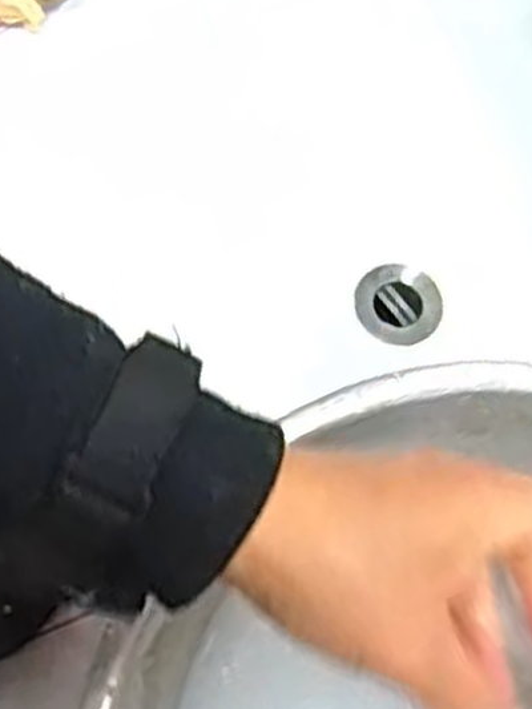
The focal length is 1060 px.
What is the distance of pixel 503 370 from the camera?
1.654ft

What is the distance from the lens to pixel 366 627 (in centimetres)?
31.0

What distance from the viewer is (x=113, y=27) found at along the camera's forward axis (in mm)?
774

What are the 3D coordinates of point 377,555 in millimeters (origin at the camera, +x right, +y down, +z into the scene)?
(31, 57, 317)

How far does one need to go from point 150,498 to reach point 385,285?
0.475 metres

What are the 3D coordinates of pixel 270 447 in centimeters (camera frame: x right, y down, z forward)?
(0.1, 2.7, 31.7)

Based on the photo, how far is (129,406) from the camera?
0.295 meters

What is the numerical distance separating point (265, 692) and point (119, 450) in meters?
0.248

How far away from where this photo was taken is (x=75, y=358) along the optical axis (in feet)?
0.971

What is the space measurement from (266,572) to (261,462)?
3.0 cm

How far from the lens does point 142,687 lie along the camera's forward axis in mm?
458

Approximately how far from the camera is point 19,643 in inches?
50.20

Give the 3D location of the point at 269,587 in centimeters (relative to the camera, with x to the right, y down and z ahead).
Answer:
(0.0, 6.4, 30.7)

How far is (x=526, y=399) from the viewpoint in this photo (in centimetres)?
50.4

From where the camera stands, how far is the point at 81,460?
0.294 metres
